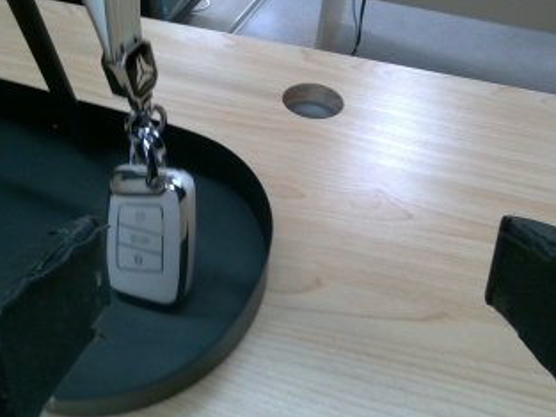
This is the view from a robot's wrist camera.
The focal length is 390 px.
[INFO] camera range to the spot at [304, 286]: 0.202 metres
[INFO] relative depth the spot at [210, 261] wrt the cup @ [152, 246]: cup not found
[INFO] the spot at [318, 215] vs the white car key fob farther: the spot at [318, 215]
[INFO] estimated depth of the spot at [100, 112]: 0.234 metres
